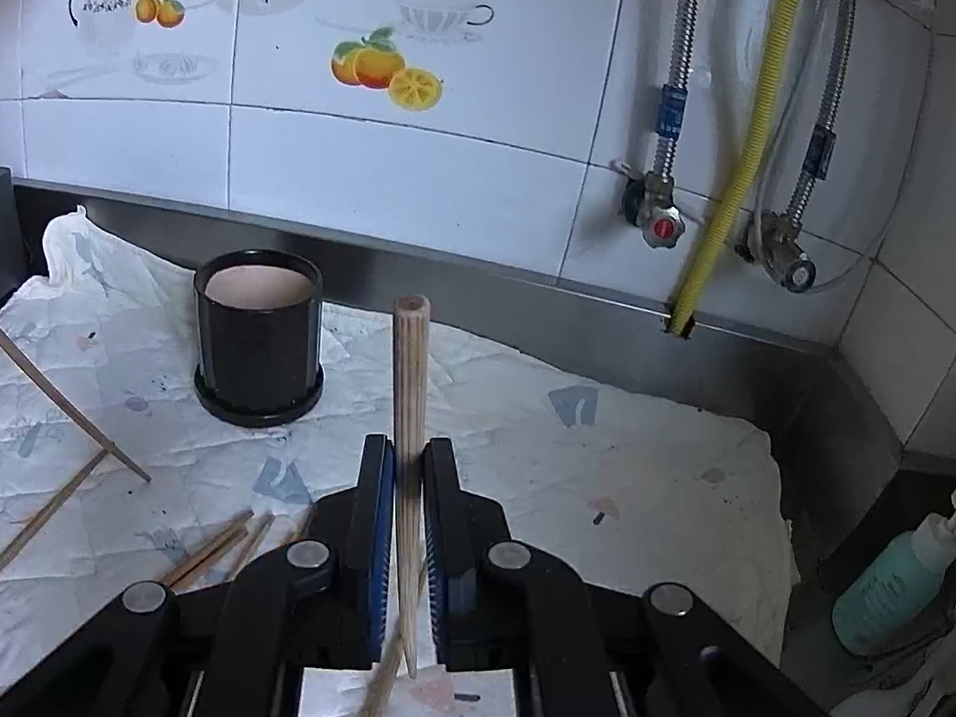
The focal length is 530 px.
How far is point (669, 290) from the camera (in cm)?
45.1
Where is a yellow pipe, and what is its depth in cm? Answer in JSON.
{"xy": [693, 277], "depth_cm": 42.5}
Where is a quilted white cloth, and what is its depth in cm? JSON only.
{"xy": [646, 490], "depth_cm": 38.7}
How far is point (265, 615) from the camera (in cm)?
6.3
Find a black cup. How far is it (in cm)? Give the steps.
Location: (259, 374)
Edge pixels: (199, 338), (319, 338)
Size in the image = 319 − 199 = 120 px
Real size ≈ 9.6 cm
Distance from the camera = focal length × real size ÷ size in the image = 530 × 9.6 ÷ 120 = 42.4 cm
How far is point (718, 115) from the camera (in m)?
0.368
